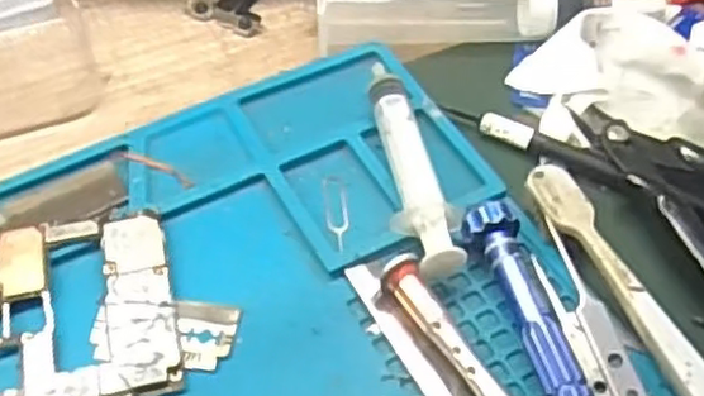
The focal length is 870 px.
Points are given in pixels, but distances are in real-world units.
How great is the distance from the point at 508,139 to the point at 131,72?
0.151 metres

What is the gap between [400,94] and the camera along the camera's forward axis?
31.0cm

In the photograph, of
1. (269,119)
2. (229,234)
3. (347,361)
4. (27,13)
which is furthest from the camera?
(27,13)

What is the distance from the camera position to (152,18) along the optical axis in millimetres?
369

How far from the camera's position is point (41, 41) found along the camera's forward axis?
14.04 inches

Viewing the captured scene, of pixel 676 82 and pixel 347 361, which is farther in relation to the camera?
pixel 676 82

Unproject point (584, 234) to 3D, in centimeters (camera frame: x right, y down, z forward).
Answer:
(7.3, 1.2, 27.4)

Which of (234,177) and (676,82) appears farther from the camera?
(676,82)

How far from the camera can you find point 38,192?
0.977 ft

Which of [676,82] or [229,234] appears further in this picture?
[676,82]

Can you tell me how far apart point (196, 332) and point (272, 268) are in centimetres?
3.2

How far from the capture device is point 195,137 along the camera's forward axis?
311mm

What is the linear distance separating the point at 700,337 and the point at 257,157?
15.7 cm

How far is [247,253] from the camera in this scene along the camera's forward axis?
0.284m

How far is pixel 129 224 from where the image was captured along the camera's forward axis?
0.284 m

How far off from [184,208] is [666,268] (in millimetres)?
160

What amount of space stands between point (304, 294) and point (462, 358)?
0.055m

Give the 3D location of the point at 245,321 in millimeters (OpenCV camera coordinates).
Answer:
(-33, 38, 268)

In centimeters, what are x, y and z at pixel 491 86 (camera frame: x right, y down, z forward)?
(5.4, -4.3, 33.5)

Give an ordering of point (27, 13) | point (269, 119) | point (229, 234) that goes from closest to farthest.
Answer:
point (229, 234), point (269, 119), point (27, 13)

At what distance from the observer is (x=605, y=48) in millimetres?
335

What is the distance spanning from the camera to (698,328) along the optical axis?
271 millimetres
